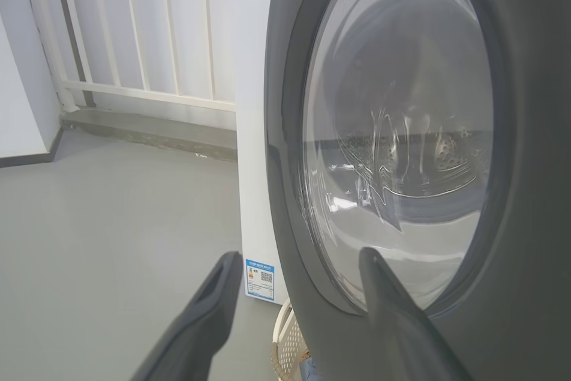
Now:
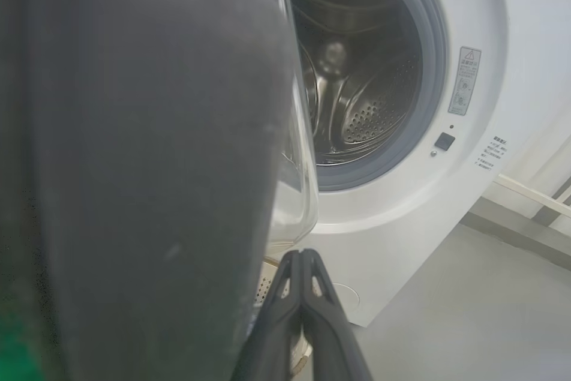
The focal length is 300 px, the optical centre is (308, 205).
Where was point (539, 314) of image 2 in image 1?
out of view
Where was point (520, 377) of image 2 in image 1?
out of view
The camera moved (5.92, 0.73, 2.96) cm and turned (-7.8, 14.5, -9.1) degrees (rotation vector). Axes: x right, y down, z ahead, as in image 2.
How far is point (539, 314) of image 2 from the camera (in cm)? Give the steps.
Same point in image 1: out of view, so can't triangulate
Estimated depth ~ 97.6 cm
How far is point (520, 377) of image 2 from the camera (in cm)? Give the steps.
Same point in image 1: out of view, so can't triangulate
Estimated depth ~ 73.6 cm
